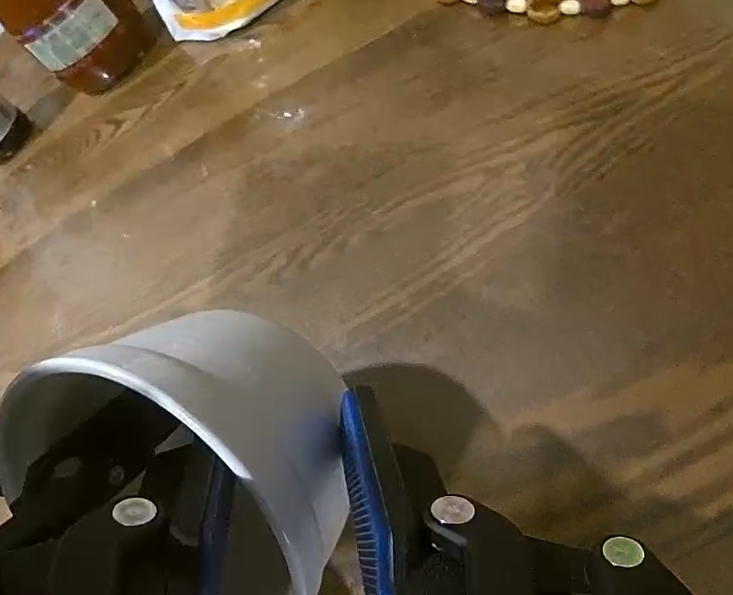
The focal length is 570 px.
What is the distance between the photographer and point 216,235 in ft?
0.796

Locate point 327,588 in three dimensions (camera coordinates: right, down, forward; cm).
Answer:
(-1.0, 9.7, 17.2)

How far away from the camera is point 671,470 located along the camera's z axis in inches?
6.05

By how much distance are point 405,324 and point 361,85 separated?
0.120 metres

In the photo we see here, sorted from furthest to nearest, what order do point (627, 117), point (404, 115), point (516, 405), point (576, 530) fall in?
point (404, 115) → point (627, 117) → point (516, 405) → point (576, 530)

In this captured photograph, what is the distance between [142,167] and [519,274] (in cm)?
19.9

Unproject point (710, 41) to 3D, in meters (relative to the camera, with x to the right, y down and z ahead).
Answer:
(0.158, -0.108, 0.202)

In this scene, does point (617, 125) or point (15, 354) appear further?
point (15, 354)

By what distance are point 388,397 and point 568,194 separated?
9.8cm

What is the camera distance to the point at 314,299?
21.6cm

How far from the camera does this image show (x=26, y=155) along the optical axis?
0.326 metres

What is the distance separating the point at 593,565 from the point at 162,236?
0.762 feet

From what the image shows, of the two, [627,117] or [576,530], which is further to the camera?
[627,117]

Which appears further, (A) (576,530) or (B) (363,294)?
(B) (363,294)

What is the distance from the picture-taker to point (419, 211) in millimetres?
217

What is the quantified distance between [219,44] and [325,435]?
26.7 centimetres

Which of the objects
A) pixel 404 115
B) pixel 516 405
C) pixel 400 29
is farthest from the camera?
pixel 400 29

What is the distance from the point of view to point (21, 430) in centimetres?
11.3

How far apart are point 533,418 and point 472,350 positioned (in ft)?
0.102

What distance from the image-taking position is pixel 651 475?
155 millimetres

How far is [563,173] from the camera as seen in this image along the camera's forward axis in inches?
8.00

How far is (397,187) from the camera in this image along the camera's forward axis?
0.224m

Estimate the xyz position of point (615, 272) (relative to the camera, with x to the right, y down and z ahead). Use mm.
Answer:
(86, -7, 183)
